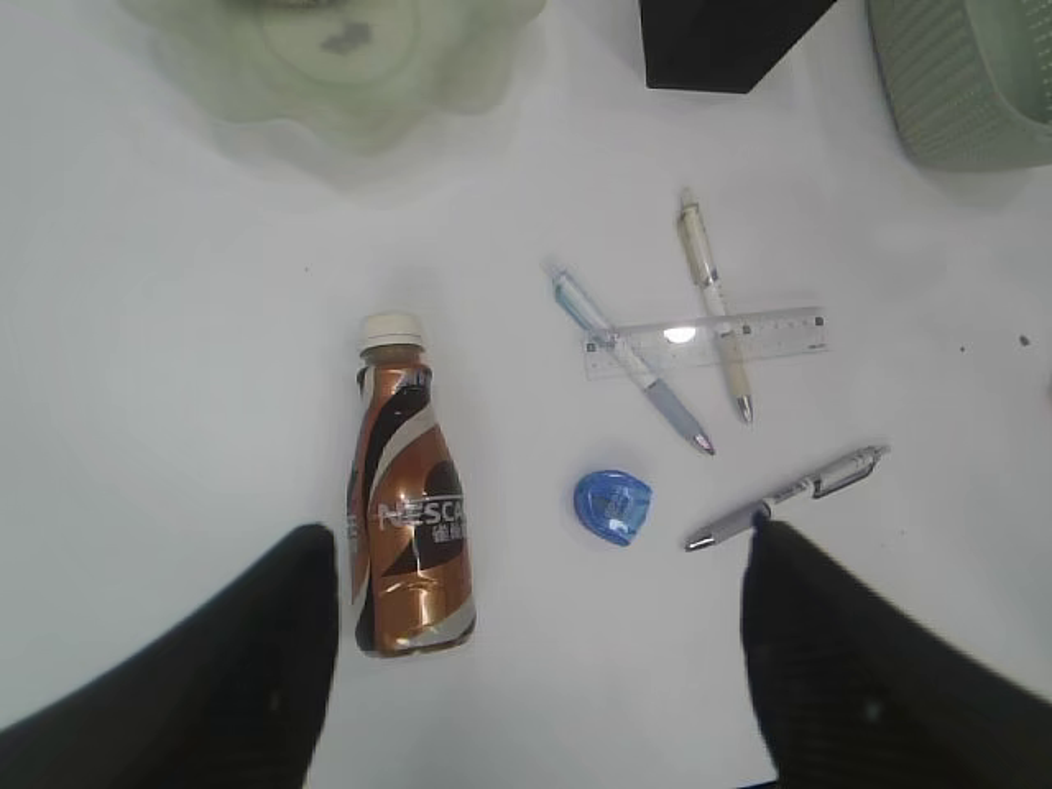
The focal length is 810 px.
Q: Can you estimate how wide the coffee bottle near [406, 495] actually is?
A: 5.3 cm.
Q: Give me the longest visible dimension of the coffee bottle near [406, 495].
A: 16.1 cm.
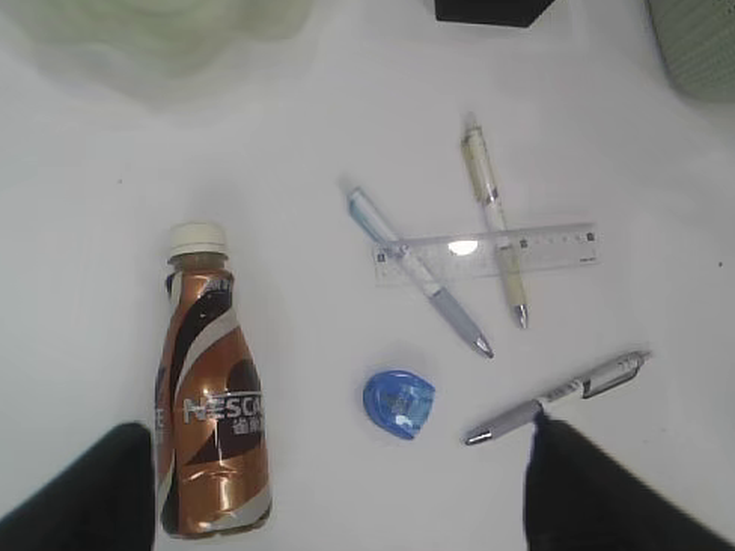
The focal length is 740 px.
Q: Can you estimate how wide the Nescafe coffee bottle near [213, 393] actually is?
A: 5.3 cm.
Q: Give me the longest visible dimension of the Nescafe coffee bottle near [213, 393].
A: 16.2 cm.
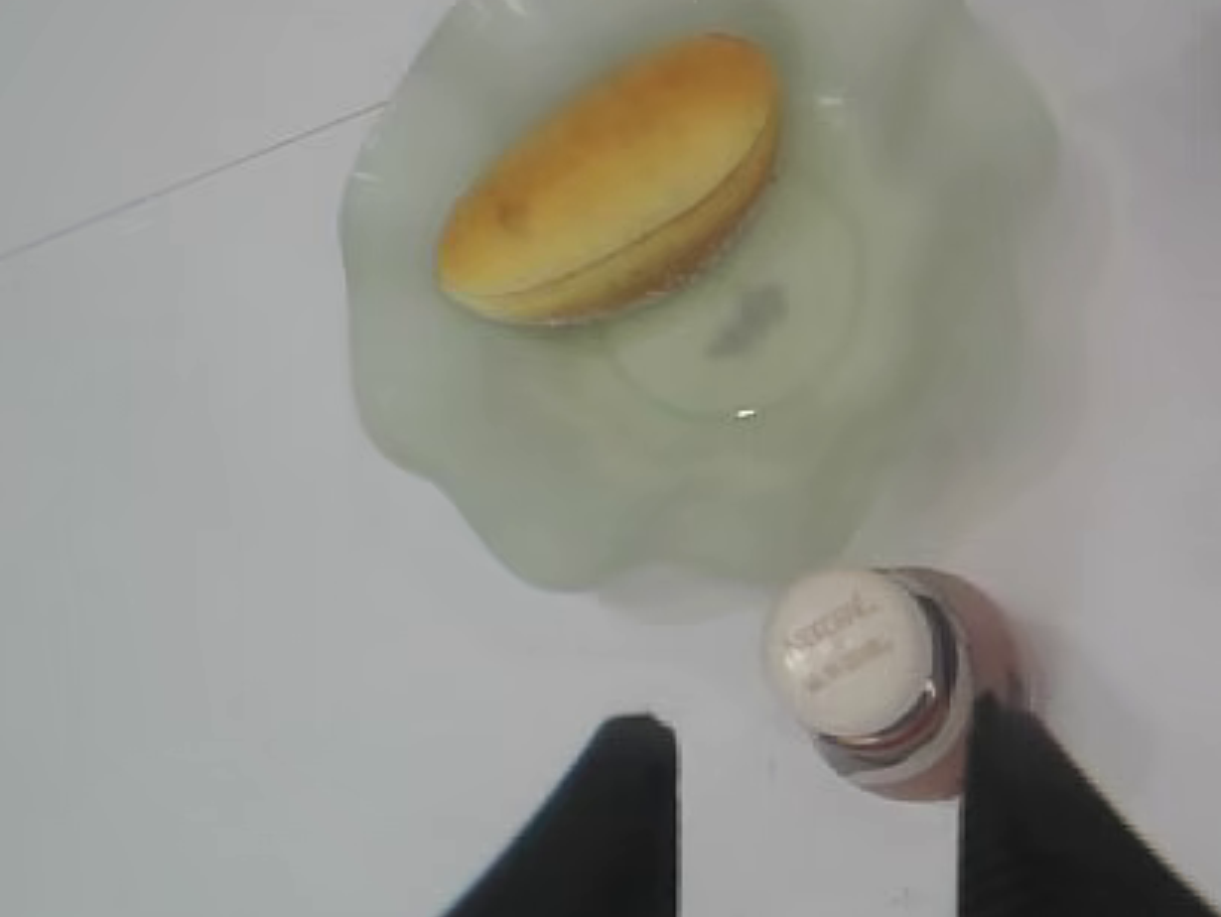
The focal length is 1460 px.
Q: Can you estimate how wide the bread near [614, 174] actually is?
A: 6.2 cm.
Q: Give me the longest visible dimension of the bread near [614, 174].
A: 11.6 cm.
